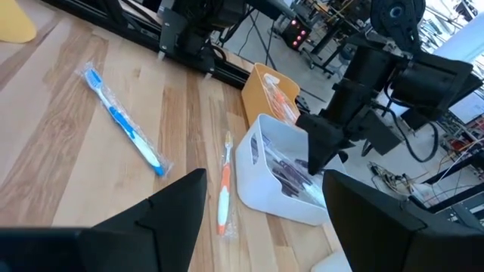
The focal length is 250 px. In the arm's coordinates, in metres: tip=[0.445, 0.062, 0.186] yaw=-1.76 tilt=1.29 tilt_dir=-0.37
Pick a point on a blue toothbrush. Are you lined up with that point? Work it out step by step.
Blue toothbrush: pixel (124, 124)
Where the gripper would land, going straight down: below the image
Gap right in the image ≈ -0.084 m
Gap up in the image ≈ 0.193 m
Image right, in the arm's axes = (cos(yaw), sin(yaw)) = (cos(-1.76), sin(-1.76)) = (-0.188, -0.982)
Image up, in the arm's axes = (-sin(yaw), cos(yaw)) = (0.982, -0.188)
Move = gap right × image right + gap up × image up = -0.084 × (-0.188, -0.982) + 0.193 × (0.982, -0.188) = (0.205, 0.046) m
Goal = tip + move = (0.445, 0.062) + (0.205, 0.046) = (0.650, 0.108) m
Distance to move = √(0.205² + 0.046²) = 0.210 m
Lined up (within 0.02 m)? 0.210 ≥ 0.02, so no
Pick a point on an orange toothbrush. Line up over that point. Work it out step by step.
Orange toothbrush: pixel (225, 188)
Where the gripper would land, going straight down: below the image
Gap right in the image ≈ 0.080 m
Gap up in the image ≈ 0.159 m
Image right, in the arm's axes = (cos(yaw), sin(yaw)) = (cos(-1.76), sin(-1.76)) = (-0.188, -0.982)
Image up, in the arm's axes = (-sin(yaw), cos(yaw)) = (0.982, -0.188)
Move = gap right × image right + gap up × image up = 0.080 × (-0.188, -0.982) + 0.159 × (0.982, -0.188) = (0.141, -0.108) m
Goal = tip + move = (0.445, 0.062) + (0.141, -0.108) = (0.586, -0.046) m
Distance to move = √(0.141² + (-0.108)²) = 0.178 m
Lined up to begin with (within 0.02 m)? 0.178 ≥ 0.02, so no
